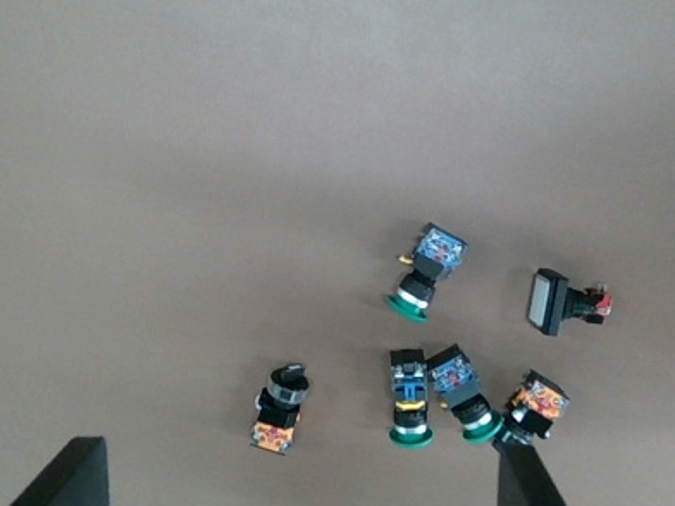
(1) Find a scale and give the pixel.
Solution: I can't answer that: there isn't a scale in the photo.
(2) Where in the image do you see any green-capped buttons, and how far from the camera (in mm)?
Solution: (408, 393), 559 mm
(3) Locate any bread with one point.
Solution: I can't tell, because I don't see any bread.
